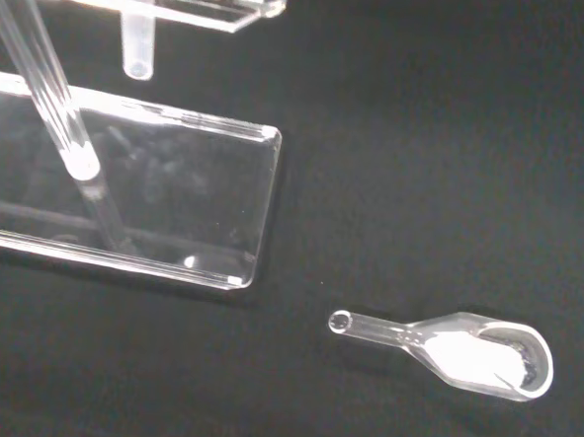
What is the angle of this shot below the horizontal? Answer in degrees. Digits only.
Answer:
66
